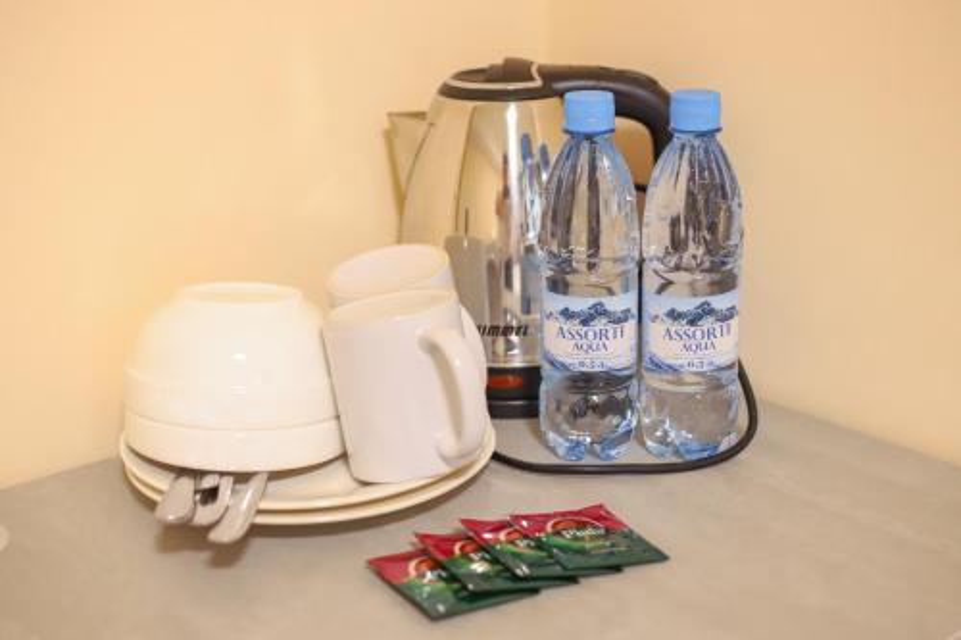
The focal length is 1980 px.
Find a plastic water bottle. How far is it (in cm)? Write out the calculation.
Position in the image: (589, 287)
Opposite edges: (581, 456), (589, 91)
Apparent span = √((589 − 581)² + (456 − 91)²) = 365 px
True span ≈ 21.8 cm
Depth = focal length × true span ÷ apparent span = 1980 × 21.8 ÷ 365 = 118.3 cm
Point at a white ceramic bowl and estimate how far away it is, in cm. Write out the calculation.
Position in the image: (233, 381)
Opposite edges: (127, 373), (331, 389)
Apparent span = √((331 − 127)² + (389 − 373)²) = 205 px
True span ≈ 11.3 cm
Depth = focal length × true span ÷ apparent span = 1980 × 11.3 ÷ 205 = 109.1 cm
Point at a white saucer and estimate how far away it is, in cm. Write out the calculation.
Position in the image: (304, 481)
Opposite edges: (127, 473), (473, 473)
Apparent span = 473 − 127 = 346 px
True span ≈ 19.3 cm
Depth = focal length × true span ÷ apparent span = 1980 × 19.3 ÷ 346 = 110.4 cm
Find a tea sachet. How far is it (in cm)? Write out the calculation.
Position in the image: (433, 585)
Opposite edges: (368, 562), (533, 594)
Apparent span = √((533 − 368)² + (594 − 562)²) = 168 px
True span ≈ 8.8 cm
Depth = focal length × true span ÷ apparent span = 1980 × 8.8 ÷ 168 = 103.7 cm
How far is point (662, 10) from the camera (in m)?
1.261
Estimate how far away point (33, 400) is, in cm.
117.6
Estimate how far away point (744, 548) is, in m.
1.067
